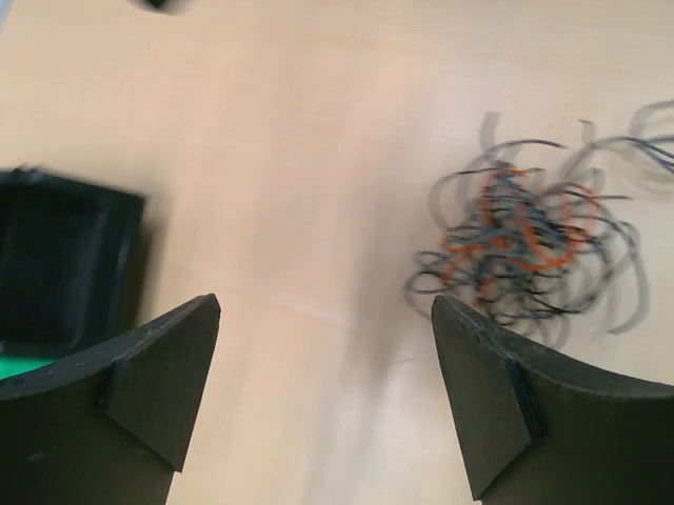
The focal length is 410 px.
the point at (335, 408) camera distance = 26.0 cm
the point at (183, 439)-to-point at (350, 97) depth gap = 17.0 cm
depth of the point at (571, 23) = 25.2 cm
